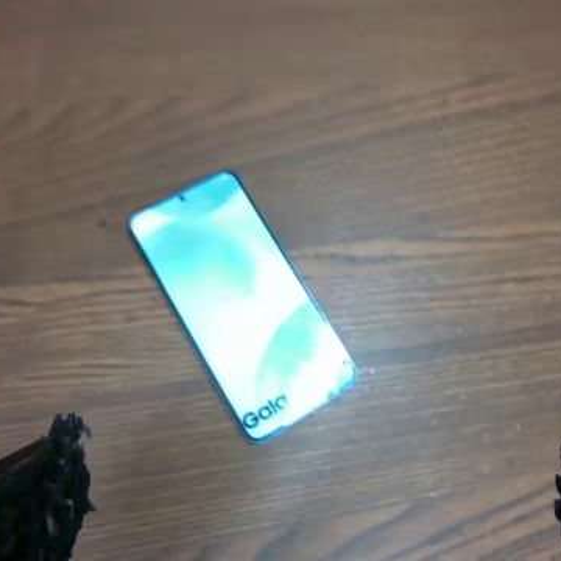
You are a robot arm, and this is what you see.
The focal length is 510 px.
<question>Checking: how far is the phone from my camera right now in inches? Answer in JSON.</question>
<answer>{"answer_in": 12.0}</answer>
<question>How far to the side of the end effector does the phone lie in inches? Answer in JSON. Positive means right.</question>
<answer>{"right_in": -2.1}</answer>
